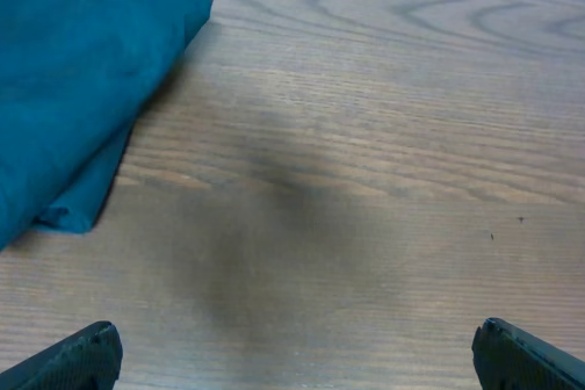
Q1. The distance from the gripper fingertips to the navy cloth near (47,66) is what?
A1. The fingertips are 28.4 cm from the navy cloth.

